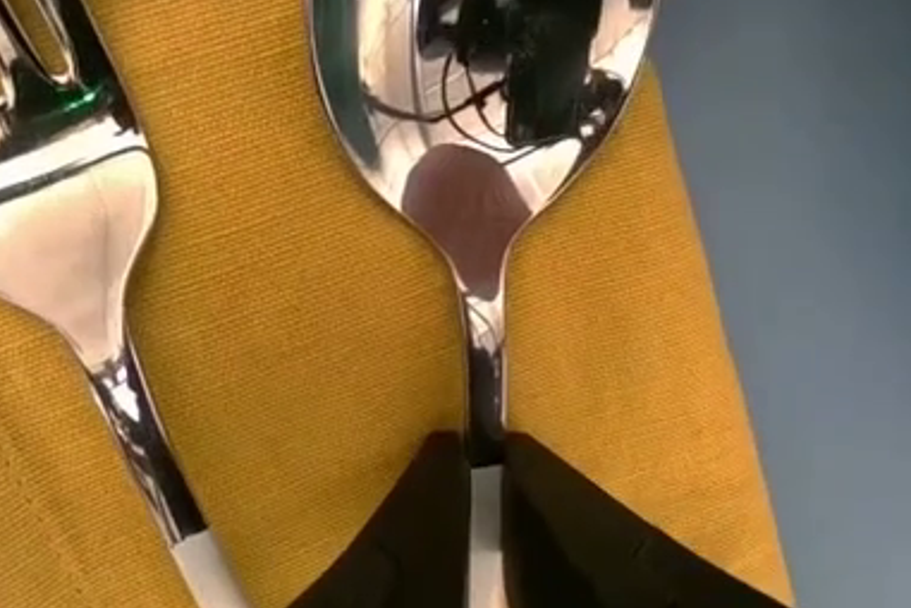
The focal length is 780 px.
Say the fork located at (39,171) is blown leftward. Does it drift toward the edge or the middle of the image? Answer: the edge
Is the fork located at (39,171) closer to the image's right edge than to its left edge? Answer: no
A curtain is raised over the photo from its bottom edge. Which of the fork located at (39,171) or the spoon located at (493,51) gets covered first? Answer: the fork
